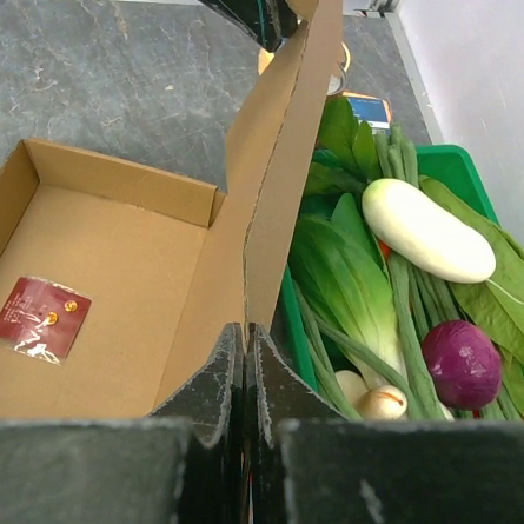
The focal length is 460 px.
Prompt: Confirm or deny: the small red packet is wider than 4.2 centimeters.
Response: Yes.

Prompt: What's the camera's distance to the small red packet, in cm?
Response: Around 40.5 centimeters.

